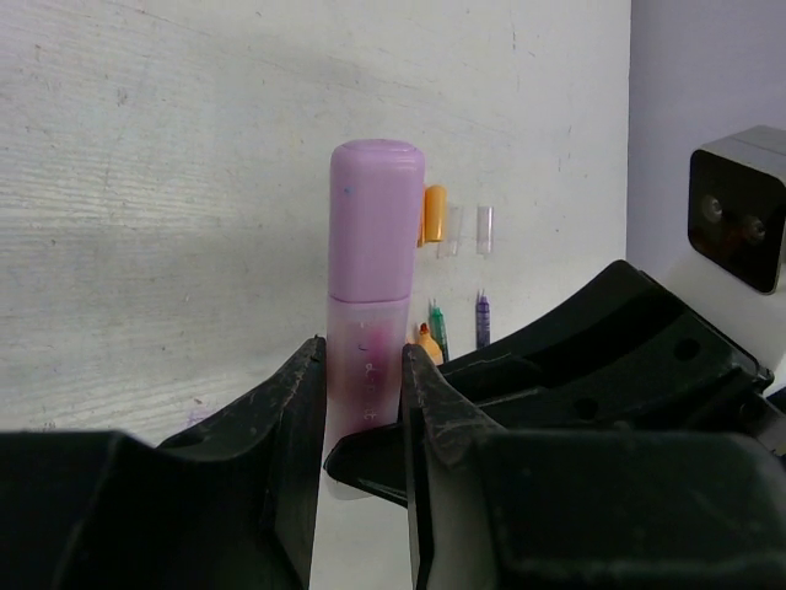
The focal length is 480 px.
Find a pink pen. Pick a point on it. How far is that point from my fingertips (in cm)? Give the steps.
Where the fingertips would meet: at (366, 354), depth ≈ 14.9 cm
Pink pen: at (377, 175), depth ≈ 12.0 cm
Ahead = object depth − fingertip depth = 12.0 − 14.9 = -2.9 cm
Right of the fingertips ≈ 0.4 cm
Down from the fingertips ≈ -4.8 cm
Straight-line distance = √(ahead² + right² + down²) = √((-2.9)² + 0.4² + (-4.8)²) = 5.6 cm
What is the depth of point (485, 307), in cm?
41.2
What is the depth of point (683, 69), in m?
0.611
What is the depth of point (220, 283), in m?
0.256
